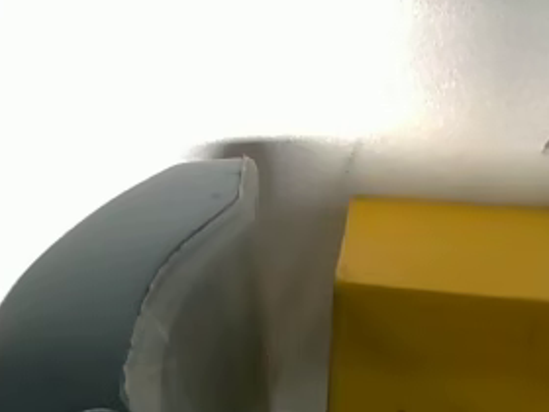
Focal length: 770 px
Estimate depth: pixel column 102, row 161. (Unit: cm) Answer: About 15 centimetres.
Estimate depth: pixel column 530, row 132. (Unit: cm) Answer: About 14 centimetres.
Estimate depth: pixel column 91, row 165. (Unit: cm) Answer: About 15 centimetres.
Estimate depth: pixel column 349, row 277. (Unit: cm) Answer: About 11 centimetres.
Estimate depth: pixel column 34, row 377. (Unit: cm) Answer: About 8 centimetres.
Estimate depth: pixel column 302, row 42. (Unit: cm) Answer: About 14 centimetres.
